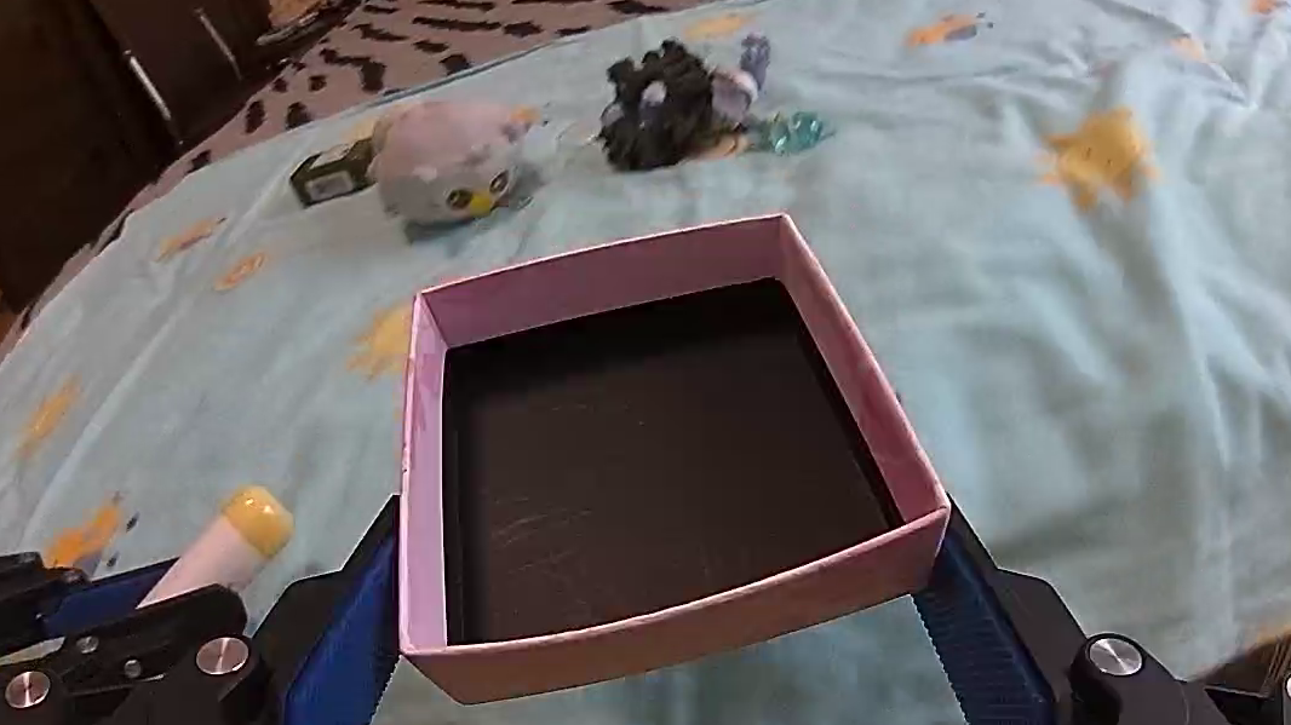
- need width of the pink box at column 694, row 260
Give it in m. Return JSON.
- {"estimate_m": 0.075}
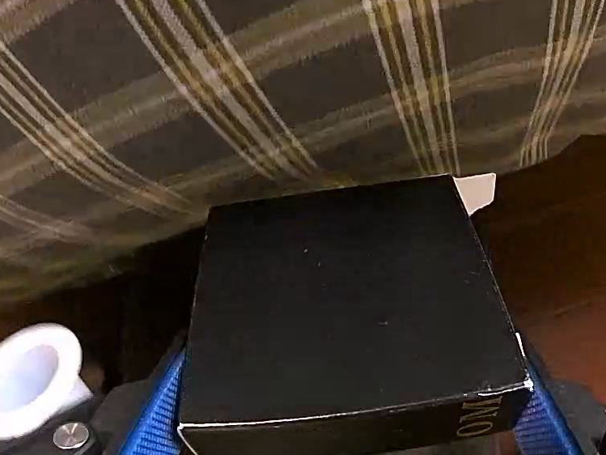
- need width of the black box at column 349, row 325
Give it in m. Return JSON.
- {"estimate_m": 0.069}
